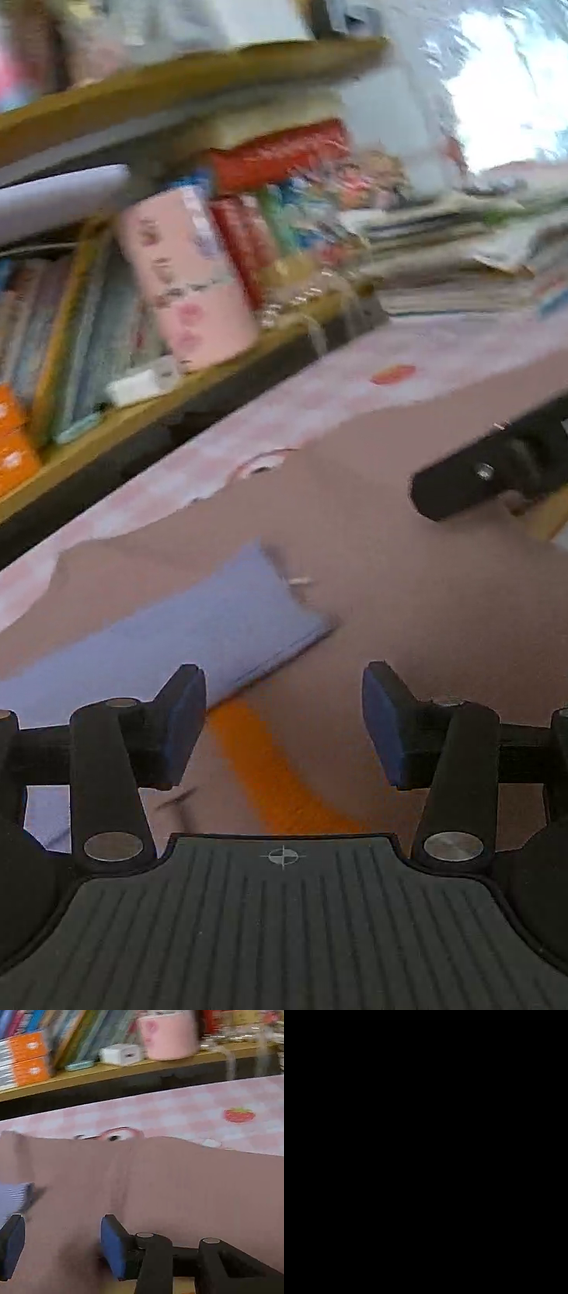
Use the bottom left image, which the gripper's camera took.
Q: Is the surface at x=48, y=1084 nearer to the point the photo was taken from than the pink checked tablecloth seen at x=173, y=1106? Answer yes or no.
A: no
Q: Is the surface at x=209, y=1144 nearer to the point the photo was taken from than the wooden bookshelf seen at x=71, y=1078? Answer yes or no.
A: yes
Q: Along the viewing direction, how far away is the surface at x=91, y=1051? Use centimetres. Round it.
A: Estimated at 48 centimetres.
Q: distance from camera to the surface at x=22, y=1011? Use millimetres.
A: Roughly 445 millimetres.
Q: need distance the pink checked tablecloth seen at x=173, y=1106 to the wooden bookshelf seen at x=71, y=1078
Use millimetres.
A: About 170 millimetres.
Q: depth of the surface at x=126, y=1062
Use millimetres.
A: Roughly 444 millimetres.
